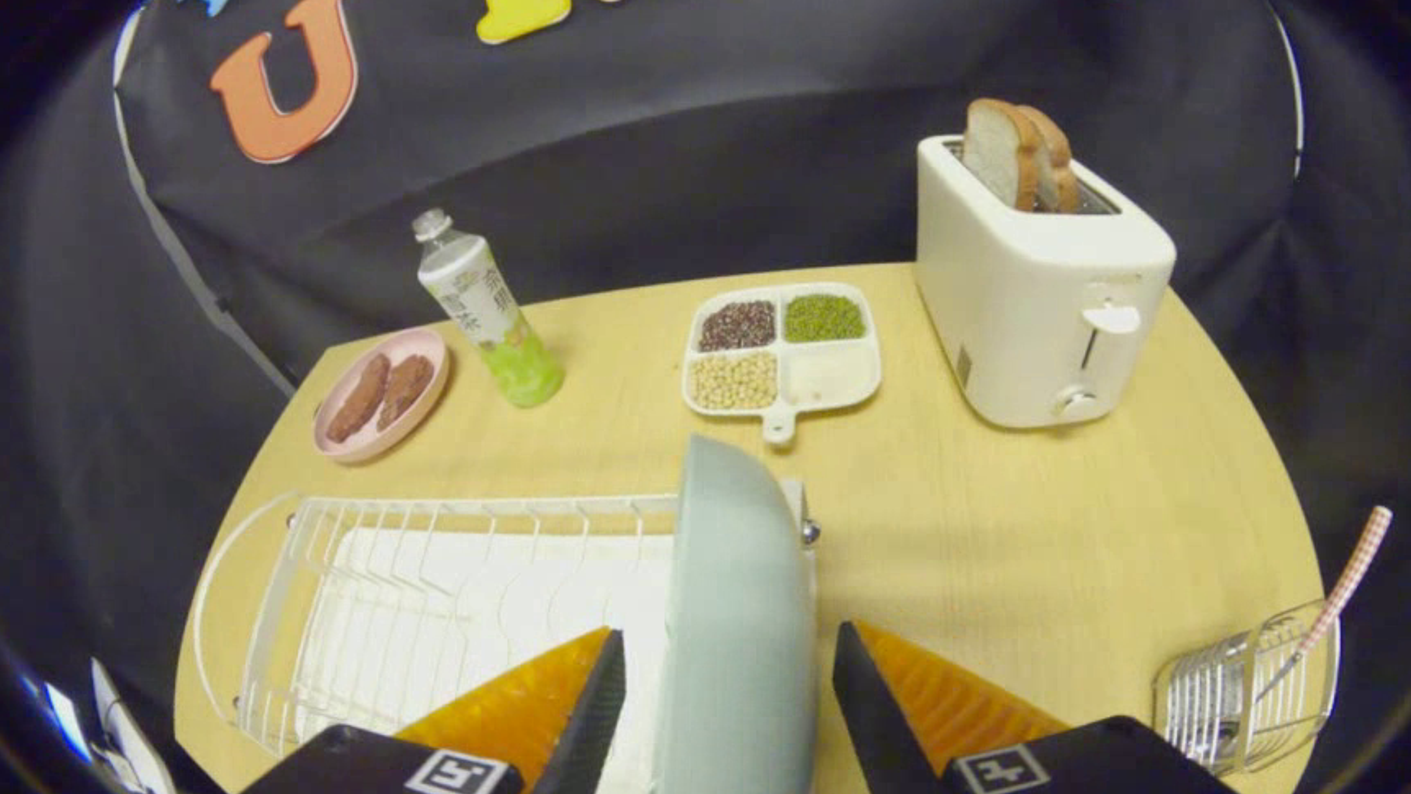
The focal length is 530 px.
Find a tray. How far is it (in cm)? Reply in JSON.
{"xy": [784, 349], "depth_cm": 45.1}
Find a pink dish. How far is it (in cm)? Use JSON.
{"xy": [382, 392], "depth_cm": 52.3}
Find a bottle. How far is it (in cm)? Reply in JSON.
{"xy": [485, 311], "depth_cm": 37.9}
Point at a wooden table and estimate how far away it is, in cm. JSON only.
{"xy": [1061, 529], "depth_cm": 30.4}
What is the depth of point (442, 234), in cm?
32.8
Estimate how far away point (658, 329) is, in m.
0.53
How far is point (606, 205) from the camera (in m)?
0.56
